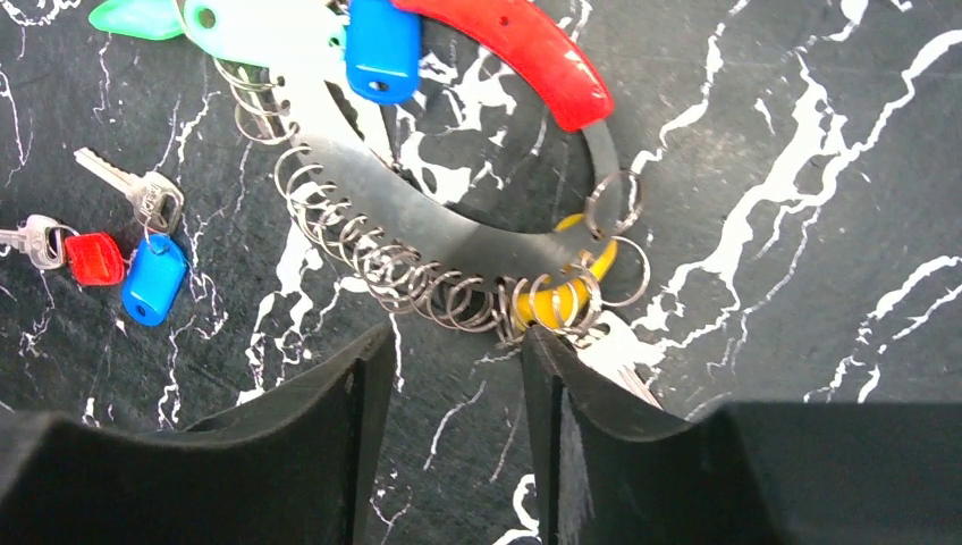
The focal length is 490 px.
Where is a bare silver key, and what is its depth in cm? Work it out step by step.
Location: (34, 239)
Endpoints: (32, 215), (32, 263)
Size in the image = 263 - 215 = 48 px
Actual size ≈ 2.3 cm
Distance = focal length × actual size / size in the image = 490 × 2.3 / 48 = 23.5 cm
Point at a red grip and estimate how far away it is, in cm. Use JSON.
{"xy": [506, 23], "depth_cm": 14.5}
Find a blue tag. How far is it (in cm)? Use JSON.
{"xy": [158, 267], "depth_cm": 20.9}
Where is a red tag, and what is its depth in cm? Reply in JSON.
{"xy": [94, 258], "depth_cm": 20.8}
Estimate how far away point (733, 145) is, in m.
0.152
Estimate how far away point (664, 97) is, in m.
0.152
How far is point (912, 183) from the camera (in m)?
0.144
